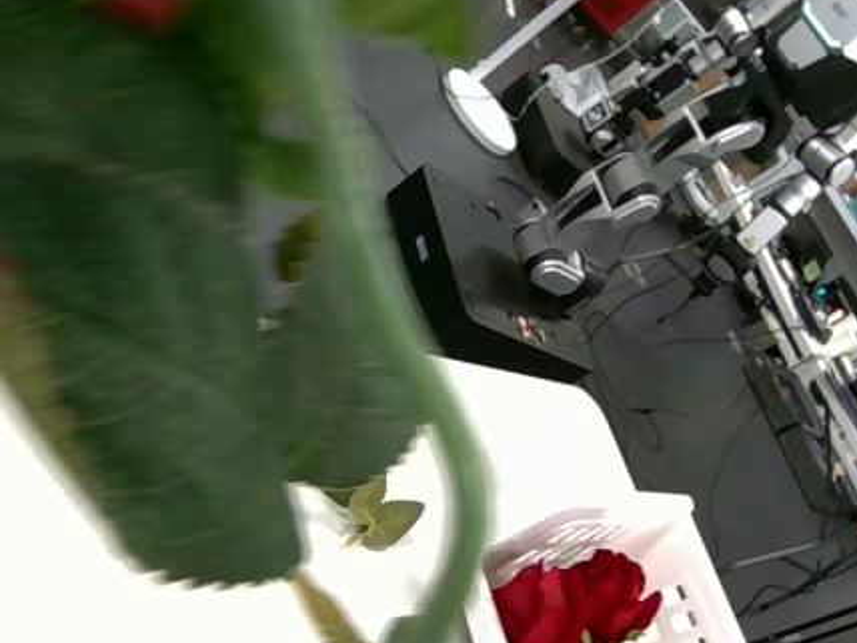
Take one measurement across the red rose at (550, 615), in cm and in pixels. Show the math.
Actual size ≈ 6.2 cm
Opposite edges: (506, 630), (584, 605)
Apparent size = √((584 − 506)² + (630 − 605)²) = 82 px
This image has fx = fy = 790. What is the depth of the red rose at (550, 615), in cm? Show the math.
Depth = focal length × actual size / apparent size = 790 × 6.2 / 82 = 59.7 cm
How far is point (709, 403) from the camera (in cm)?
403.2
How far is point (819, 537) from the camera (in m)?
4.228
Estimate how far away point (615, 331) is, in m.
3.514
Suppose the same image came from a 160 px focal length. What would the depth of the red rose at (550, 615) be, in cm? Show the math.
Depth = focal length × actual size / apparent size = 160 × 6.2 / 82 = 12.1 cm
